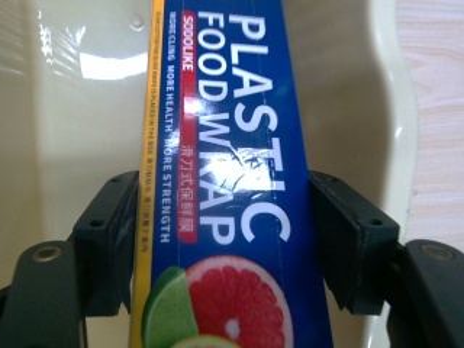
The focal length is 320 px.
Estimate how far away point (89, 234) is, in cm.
6.9
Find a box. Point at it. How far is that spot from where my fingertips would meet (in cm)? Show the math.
Where the fingertips would meet: pixel (218, 195), depth ~ 11.4 cm
Box: pixel (228, 284), depth ~ 8.1 cm
Forward = object depth - fingertip depth = 8.1 - 11.4 = -3.3 cm
Right of the fingertips ~ 0.0 cm
Down from the fingertips ~ 2.1 cm
Total distance = sqrt(forward**2 + right**2 + down**2) = sqrt((-3.3)**2 + 0.0**2 + 2.1**2) = 3.9 cm
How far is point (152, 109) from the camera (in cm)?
9.7
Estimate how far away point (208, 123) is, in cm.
9.8
